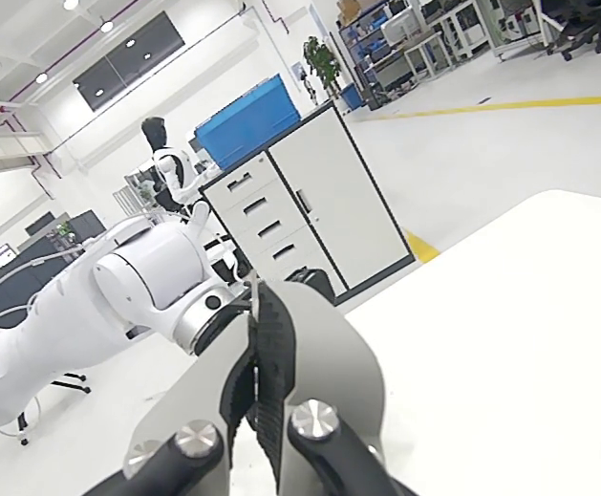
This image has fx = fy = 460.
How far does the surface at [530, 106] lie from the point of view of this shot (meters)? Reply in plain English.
Estimated at 3.82 meters.
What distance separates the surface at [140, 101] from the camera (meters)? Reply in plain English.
It's about 6.88 meters away.
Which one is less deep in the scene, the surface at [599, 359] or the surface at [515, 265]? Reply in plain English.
The surface at [599, 359] is nearer.
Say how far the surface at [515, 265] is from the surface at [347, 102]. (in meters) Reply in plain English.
Roughly 7.26 meters in a straight line.
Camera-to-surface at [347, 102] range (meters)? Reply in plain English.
That's 7.47 meters.
